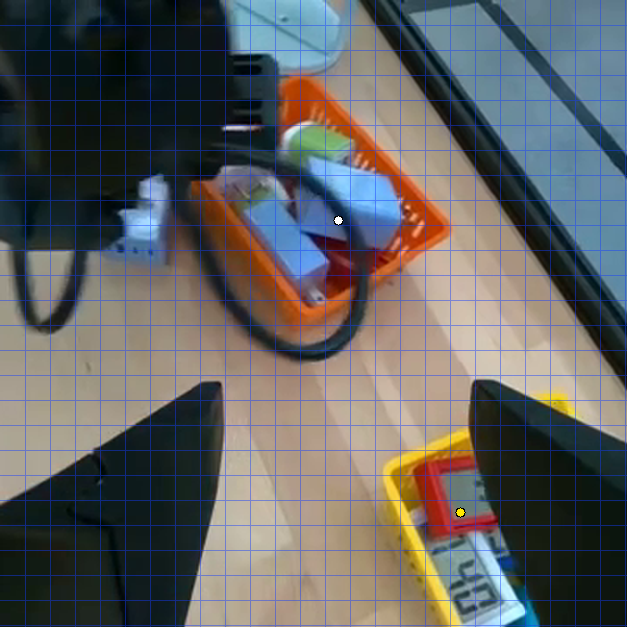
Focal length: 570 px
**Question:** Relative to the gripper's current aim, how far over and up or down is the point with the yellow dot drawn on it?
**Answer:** Go 0.065 m to the right and 0.128 m down.

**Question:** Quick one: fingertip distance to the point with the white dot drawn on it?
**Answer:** It measures 0.228 m.

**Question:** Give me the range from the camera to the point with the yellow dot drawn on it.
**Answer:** Maybe 0.267 m.

